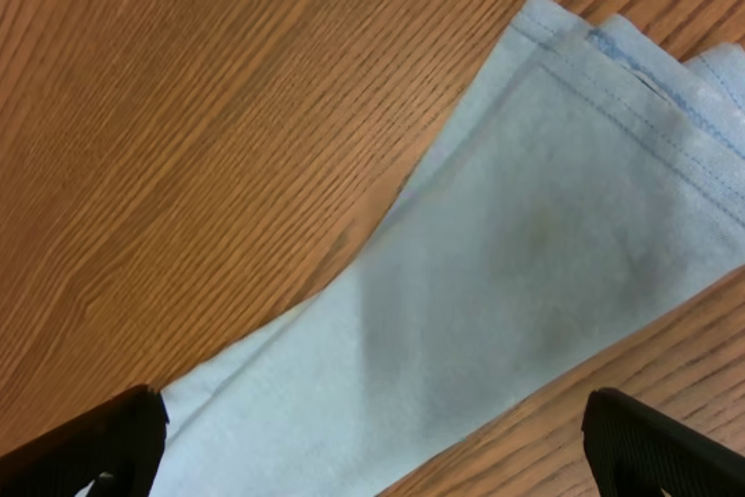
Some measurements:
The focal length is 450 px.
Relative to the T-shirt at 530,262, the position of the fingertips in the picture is lower.
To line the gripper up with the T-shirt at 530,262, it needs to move 6.8 cm to the right.
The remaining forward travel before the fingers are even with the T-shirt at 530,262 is 10.5 cm.
